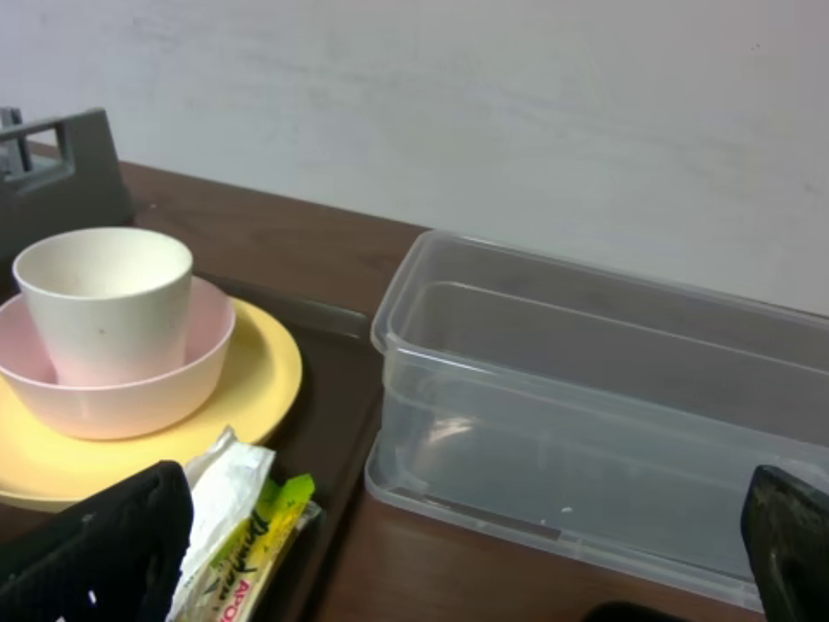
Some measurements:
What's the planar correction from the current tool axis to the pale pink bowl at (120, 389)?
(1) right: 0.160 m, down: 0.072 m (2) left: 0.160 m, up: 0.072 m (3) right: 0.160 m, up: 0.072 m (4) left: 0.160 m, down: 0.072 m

4

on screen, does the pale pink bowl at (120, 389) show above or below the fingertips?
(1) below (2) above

2

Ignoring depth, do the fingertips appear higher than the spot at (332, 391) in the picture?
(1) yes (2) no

2

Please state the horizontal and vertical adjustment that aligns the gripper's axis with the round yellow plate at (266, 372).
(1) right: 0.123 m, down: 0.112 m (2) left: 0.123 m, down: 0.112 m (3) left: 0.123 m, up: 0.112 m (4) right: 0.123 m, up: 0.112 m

2

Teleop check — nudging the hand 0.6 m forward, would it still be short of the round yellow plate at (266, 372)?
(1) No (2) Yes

1

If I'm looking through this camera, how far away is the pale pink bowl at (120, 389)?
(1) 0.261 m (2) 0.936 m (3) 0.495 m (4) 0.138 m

1

